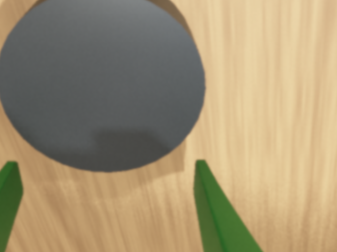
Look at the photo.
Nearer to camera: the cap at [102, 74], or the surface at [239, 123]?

The cap at [102, 74] is the nearer one.

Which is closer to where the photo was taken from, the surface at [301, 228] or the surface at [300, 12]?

Pretty sure it's the surface at [300, 12].

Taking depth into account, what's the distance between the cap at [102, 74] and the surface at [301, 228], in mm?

About 105 mm apart.

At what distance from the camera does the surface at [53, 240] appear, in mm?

About 147 mm from the camera.

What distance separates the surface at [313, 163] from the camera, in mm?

About 131 mm from the camera.

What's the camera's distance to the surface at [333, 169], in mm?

133 mm.

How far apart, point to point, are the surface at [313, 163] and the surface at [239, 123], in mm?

I'd say 32 mm.

